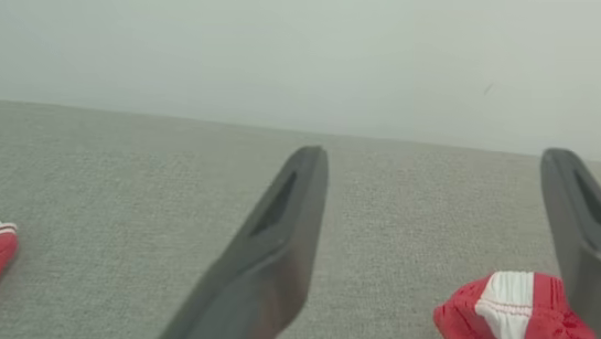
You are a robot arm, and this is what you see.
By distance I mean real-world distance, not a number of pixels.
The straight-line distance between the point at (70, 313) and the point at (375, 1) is 43.6 cm.
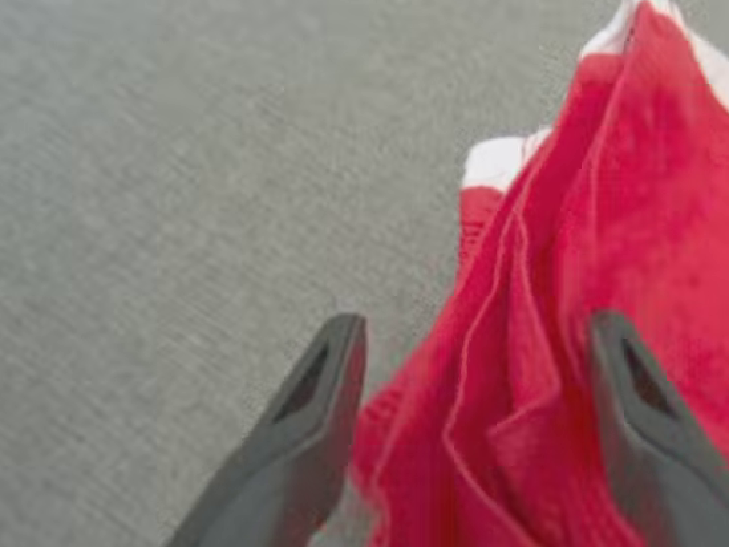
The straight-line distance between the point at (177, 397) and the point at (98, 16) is 13.5 cm.
